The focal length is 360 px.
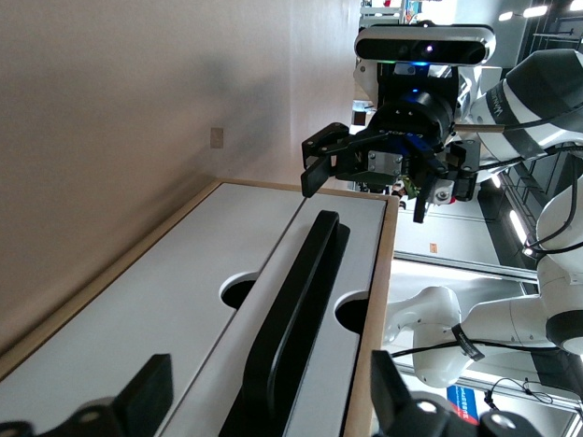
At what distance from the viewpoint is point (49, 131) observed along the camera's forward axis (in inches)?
8.43

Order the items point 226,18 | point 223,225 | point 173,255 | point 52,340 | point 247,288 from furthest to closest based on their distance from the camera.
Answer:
point 226,18 → point 223,225 → point 173,255 → point 247,288 → point 52,340

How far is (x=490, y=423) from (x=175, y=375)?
0.15 metres

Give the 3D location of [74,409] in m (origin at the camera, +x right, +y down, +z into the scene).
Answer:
(-0.104, 0.092, 0.172)

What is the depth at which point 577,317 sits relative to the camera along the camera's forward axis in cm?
57.0

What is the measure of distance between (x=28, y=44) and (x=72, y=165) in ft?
0.23

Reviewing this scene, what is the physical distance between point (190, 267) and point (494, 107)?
0.34 metres

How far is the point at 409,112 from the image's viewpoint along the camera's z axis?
1.003 feet

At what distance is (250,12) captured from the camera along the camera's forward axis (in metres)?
0.45

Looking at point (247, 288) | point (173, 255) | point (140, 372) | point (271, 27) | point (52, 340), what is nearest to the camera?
point (140, 372)

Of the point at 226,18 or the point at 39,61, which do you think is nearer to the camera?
the point at 39,61

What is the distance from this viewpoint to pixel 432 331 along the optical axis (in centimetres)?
83.2

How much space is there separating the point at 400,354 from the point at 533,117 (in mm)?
637

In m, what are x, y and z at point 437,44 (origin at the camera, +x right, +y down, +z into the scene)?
(0.112, -0.133, 0.276)

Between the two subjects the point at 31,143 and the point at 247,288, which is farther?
the point at 247,288

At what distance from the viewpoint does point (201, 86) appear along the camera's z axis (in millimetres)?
366

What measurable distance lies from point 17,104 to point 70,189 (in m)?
0.06

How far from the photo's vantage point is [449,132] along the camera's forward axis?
32.5 cm

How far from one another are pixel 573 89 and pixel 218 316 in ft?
1.21

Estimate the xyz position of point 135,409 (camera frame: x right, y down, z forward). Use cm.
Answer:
(-5.1, 6.3, 11.8)

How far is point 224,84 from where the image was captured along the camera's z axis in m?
0.41

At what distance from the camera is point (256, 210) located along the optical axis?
1.134 feet
